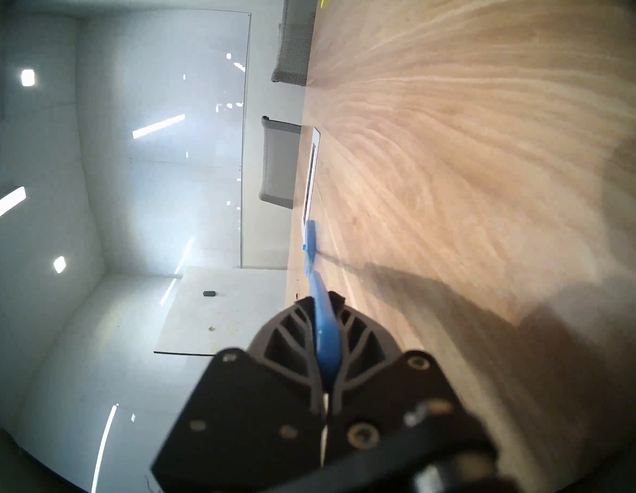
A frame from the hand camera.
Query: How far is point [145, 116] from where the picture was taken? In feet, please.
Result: 7.9 ft
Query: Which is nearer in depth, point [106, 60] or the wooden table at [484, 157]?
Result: The wooden table at [484, 157]
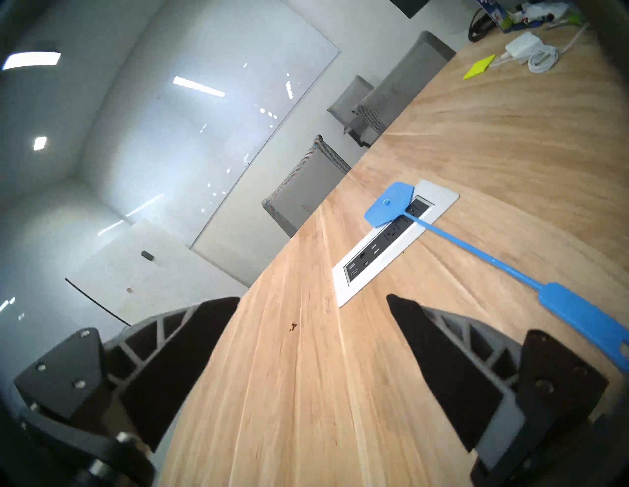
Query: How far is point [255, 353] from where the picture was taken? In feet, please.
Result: 1.8 ft
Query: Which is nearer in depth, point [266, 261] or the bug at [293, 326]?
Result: The bug at [293, 326]
